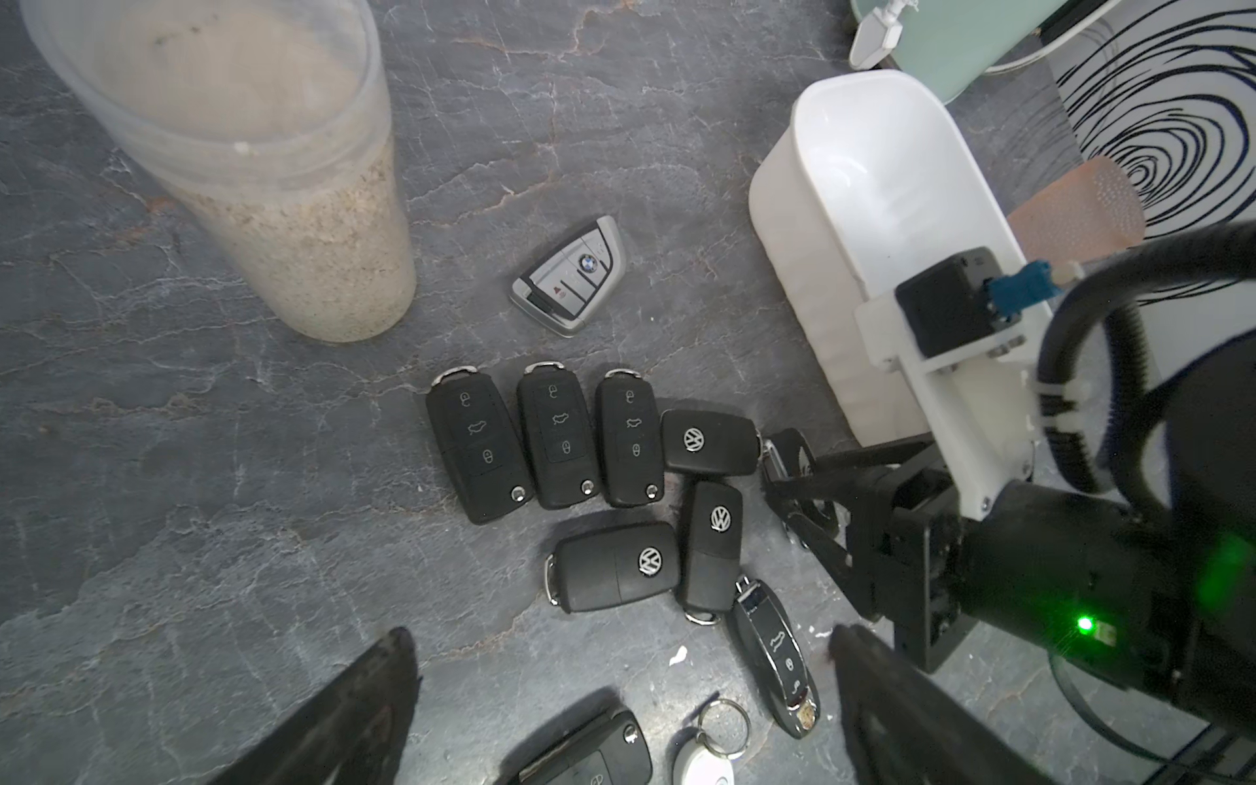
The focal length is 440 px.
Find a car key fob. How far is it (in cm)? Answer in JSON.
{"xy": [473, 429], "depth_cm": 20.0}
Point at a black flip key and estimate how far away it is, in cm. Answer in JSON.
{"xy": [551, 396], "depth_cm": 21.9}
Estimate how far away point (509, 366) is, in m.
0.231
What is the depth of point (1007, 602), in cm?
16.2
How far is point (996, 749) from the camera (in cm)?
6.1
